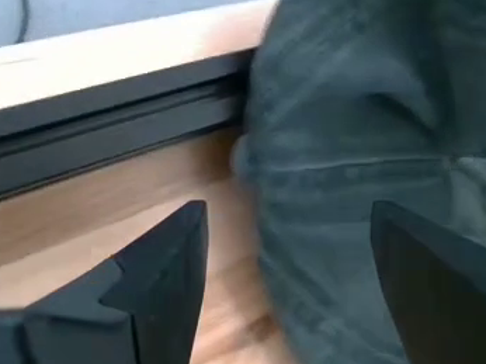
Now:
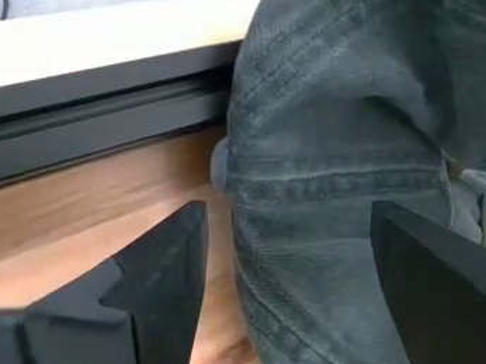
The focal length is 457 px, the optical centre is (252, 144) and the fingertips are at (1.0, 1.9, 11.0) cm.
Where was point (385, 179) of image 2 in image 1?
[391, 168]
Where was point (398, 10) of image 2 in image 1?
[397, 16]
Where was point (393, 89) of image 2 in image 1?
[395, 86]
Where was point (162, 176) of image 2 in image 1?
[188, 171]
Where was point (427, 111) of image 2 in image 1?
[428, 106]
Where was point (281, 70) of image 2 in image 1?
[292, 73]
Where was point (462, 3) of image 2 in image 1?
[455, 8]
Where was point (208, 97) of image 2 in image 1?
[227, 100]
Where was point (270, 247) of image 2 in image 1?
[289, 231]
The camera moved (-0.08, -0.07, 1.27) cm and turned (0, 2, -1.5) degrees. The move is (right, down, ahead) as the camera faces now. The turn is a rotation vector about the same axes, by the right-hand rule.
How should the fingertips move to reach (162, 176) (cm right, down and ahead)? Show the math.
In image 1: (188, 171)
Lens distortion: small
With the camera's turn undone = (188, 171) rotated by (0, -2, 1.5) degrees = (171, 169)
Parallax in x = 171 − 162 = 9 px, too small to triangulate
Estimated depth ≈ 12.7 cm
Right of the camera = (x − centre x) × depth ÷ focal length = (162 − 252) × 12.7 ÷ 457 = -2.5 cm
Down from the camera = (y − centre y) × depth ÷ focal length = (176 − 144) × 12.7 ÷ 457 = 0.9 cm
Offset = (right, down, depth) − fingertips = (-2.5, 0.9, 12.7) − (1.0, 1.9, 11.0) = (-3.5, -1.0, 1.7) cm
Would the fingertips close on that exact spot? no
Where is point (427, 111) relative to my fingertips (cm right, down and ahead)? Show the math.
In image 1: (428, 106)
Lens distortion: small
With the camera's turn undone = (428, 106) rotated by (0, -2, 1.5) degrees = (411, 111)
Parallax in x = 411 − 427 = -16 px
Pixels from centre = 411 − 252 = 159 px
Depth = (focal length × move right − pixels from centre × move ahead) ÷ parallax = (457 × (-0.08) − 159 × 1.27) ÷ (-16) = (-36.56 − 201.93) ÷ (-16) = -238.49 ÷ (-16) = 14.9 cm
Right of the camera = (x − centre x) × depth ÷ focal length = (427 − 252) × 14.9 ÷ 457 = 5.7 cm
Down from the camera = (y − centre y) × depth ÷ focal length = (111 − 144) × 14.9 ÷ 457 = -1.1 cm
Offset = (right, down, depth) − fingertips = (5.7, -1.1, 14.9) − (1.0, 1.9, 11.0) = (4.7, -3.0, 3.9) cm
Would the fingertips close on that exact spot? no
